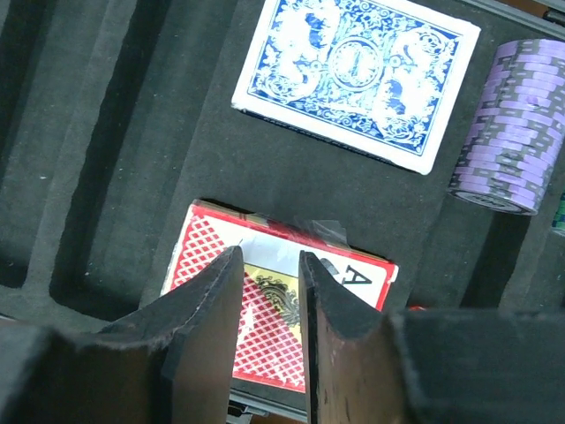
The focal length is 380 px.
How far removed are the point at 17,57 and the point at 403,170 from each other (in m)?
0.183

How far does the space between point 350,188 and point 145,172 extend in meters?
0.099

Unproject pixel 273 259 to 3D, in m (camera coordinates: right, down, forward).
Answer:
(-0.004, 0.019, 0.155)

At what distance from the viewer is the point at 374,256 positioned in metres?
0.170

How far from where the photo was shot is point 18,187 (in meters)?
0.185

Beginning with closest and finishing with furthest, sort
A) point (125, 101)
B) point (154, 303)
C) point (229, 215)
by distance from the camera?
point (154, 303) < point (229, 215) < point (125, 101)

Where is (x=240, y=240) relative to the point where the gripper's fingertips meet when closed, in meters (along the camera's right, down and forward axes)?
(-0.011, -0.006, 0.002)

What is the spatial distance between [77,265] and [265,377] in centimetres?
10.6

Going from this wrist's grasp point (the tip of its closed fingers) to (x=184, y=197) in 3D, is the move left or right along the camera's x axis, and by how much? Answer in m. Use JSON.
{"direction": "left", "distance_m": 0.037}

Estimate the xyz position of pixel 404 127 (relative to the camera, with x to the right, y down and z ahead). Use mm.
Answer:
(52, -36, 160)

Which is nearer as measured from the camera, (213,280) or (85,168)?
(213,280)

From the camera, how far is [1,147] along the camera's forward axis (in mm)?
181

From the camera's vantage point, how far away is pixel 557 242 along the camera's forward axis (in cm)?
19.5

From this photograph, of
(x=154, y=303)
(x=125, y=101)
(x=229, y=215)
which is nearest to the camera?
(x=154, y=303)

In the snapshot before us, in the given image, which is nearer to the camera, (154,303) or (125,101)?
(154,303)

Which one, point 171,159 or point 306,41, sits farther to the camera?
point 171,159

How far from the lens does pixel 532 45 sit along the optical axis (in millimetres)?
153

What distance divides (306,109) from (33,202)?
141 mm

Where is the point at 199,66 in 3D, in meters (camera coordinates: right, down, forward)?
(-0.040, -0.070, 0.183)

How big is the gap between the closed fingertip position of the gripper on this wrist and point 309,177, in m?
0.040

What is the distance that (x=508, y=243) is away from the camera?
0.179 m

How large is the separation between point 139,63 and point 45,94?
1.98 inches

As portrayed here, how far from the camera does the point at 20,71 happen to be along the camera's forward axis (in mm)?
177

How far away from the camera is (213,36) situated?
0.597 ft

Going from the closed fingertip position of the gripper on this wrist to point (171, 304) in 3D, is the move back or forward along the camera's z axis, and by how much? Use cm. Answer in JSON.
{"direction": "back", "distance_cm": 6.0}

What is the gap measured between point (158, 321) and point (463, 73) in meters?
0.154

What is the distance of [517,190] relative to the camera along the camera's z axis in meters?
0.152
